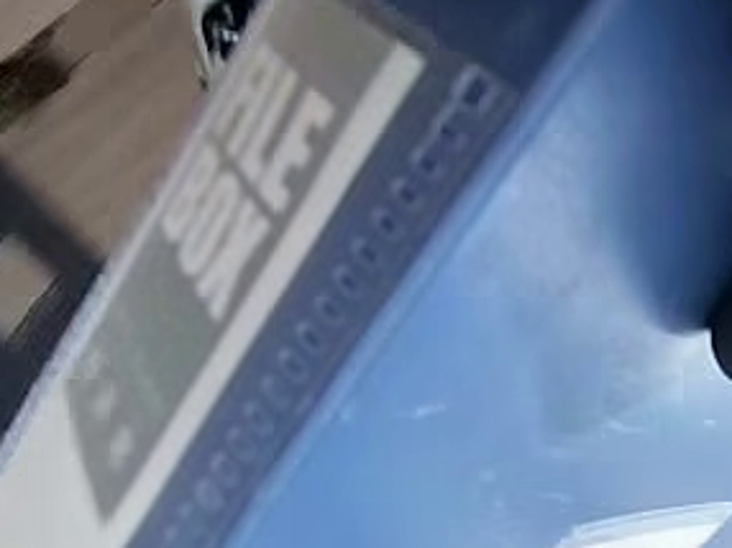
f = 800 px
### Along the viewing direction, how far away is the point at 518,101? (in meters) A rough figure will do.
about 0.07 meters

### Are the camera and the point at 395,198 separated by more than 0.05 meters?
yes

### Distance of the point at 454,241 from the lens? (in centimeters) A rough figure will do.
about 8 centimeters

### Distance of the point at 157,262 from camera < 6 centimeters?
no

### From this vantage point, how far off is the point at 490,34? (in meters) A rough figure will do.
about 0.08 meters

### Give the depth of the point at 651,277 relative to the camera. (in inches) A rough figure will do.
about 4 inches

